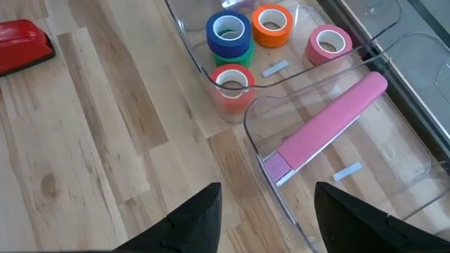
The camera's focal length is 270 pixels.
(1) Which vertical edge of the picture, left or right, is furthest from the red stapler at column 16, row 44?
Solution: Right
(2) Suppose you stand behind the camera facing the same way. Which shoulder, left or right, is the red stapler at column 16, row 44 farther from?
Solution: Right
